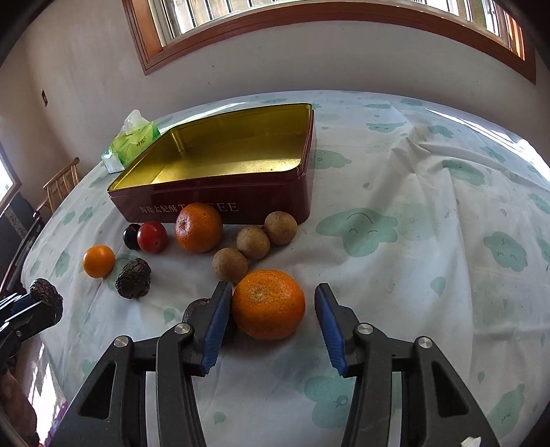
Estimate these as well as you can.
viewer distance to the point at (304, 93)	0.466 m.
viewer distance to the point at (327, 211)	0.176 m.
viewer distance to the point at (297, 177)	0.146 m.
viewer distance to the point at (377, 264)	0.135 m.
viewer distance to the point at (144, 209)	0.200 m.
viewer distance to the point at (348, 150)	0.244 m.
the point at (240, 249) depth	0.147 m.
